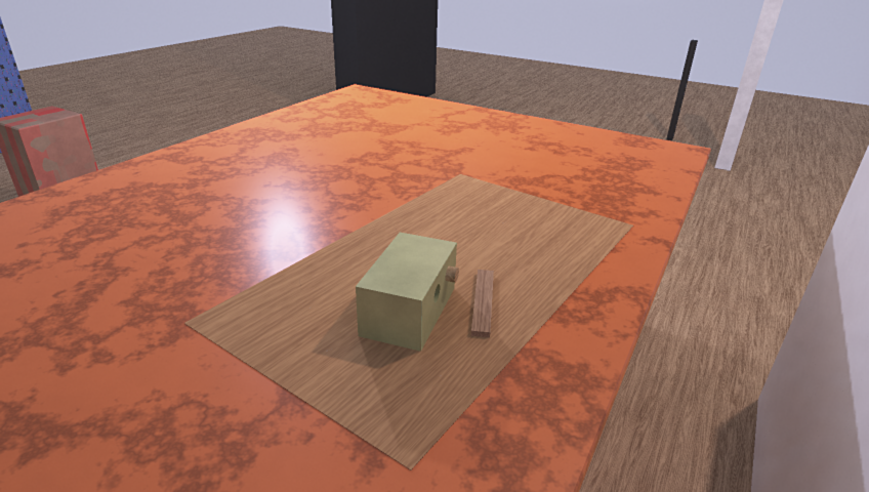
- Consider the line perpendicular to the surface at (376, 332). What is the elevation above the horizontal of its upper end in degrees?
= 0
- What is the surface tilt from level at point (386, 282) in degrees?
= 0
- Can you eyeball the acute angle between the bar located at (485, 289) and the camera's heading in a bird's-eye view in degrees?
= 6
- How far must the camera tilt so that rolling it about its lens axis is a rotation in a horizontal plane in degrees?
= 60
